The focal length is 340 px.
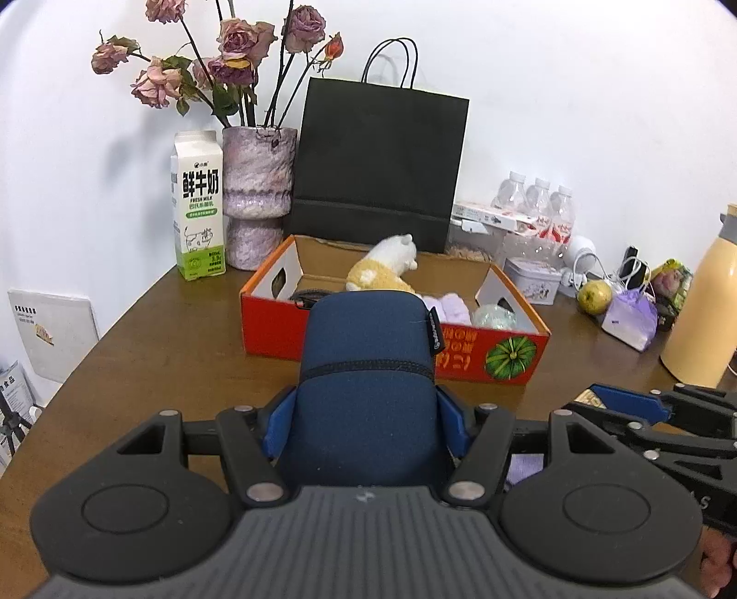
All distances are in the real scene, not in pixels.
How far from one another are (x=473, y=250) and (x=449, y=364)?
0.992 feet

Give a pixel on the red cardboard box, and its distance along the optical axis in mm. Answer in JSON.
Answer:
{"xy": [461, 355], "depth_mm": 343}

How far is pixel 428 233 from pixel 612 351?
1.215ft

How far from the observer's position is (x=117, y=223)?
0.601 metres

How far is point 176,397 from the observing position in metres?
0.281

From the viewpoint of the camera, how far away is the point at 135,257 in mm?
641

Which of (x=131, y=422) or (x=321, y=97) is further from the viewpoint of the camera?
(x=321, y=97)

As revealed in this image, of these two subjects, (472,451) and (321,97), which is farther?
(321,97)

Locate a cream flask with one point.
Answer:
[705, 304]

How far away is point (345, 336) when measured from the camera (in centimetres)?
14.9

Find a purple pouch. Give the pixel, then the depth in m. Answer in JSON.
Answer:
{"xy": [631, 318], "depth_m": 0.473}

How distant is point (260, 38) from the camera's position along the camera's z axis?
1.059 ft

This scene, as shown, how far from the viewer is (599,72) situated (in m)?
0.496

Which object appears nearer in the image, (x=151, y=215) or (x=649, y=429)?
(x=649, y=429)

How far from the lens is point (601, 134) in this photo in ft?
1.855

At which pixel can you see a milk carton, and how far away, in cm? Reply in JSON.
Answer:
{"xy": [198, 208], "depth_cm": 46.1}

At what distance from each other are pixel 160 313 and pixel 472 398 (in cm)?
40.1

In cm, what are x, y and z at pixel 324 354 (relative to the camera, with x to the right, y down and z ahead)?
(-1.8, 2.0, 14.4)

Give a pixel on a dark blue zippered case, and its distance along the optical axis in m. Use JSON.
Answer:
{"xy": [369, 369], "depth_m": 0.135}

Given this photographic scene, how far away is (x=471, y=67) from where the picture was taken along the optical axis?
1.680ft

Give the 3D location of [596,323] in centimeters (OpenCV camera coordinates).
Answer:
(43.7, 3.1, 54.6)

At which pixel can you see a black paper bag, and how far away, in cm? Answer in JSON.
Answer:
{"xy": [378, 166], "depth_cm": 49.8}

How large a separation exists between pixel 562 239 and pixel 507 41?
428mm
